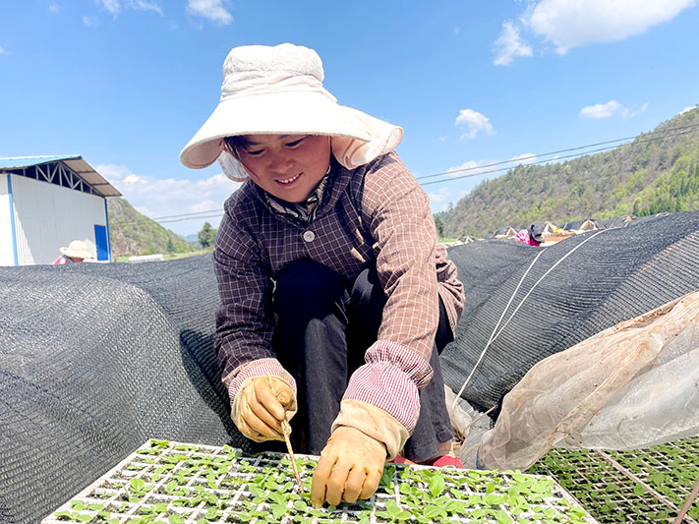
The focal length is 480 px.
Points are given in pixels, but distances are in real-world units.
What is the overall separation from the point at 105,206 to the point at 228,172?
15.1 meters

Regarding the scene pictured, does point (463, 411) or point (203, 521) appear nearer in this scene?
point (203, 521)

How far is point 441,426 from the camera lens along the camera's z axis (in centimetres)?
109

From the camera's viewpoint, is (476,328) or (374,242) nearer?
(374,242)

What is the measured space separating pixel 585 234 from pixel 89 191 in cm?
1447

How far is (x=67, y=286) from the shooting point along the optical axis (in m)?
1.22

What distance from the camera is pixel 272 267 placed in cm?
115

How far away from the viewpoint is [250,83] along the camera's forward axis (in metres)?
0.93

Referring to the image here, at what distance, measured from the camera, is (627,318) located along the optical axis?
1.36m

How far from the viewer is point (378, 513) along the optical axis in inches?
27.1

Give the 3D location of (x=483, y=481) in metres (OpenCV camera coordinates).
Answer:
(0.23, 0.37, 0.81)

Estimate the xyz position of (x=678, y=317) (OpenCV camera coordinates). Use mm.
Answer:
(629, 105, 899)

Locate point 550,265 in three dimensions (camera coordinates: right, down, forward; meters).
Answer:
(0.83, 0.02, 1.96)

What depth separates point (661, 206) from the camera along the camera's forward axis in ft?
83.8

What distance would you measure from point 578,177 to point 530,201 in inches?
192

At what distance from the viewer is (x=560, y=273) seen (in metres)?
1.82

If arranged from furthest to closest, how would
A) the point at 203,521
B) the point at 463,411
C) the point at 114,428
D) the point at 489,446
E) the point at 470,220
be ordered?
1. the point at 470,220
2. the point at 463,411
3. the point at 489,446
4. the point at 114,428
5. the point at 203,521

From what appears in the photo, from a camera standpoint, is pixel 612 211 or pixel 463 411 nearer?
pixel 463 411

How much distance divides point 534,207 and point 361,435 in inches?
1856

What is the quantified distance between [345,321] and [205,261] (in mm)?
1275

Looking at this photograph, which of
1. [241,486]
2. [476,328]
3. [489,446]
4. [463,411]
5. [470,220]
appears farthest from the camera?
[470,220]

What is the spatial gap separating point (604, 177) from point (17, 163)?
1677 inches

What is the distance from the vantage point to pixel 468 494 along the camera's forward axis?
77cm
